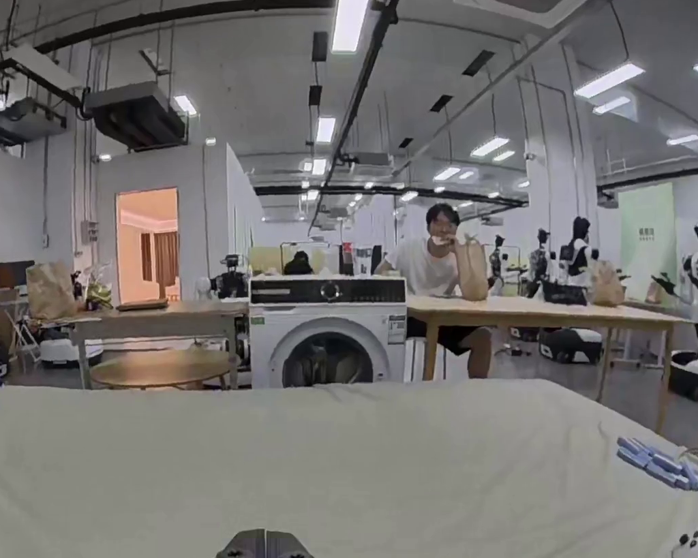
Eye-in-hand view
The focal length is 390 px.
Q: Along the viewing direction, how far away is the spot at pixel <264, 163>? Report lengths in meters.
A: 7.36
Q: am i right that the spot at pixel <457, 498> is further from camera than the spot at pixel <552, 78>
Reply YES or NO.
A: NO.
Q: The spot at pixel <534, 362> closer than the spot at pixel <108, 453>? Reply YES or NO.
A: NO.
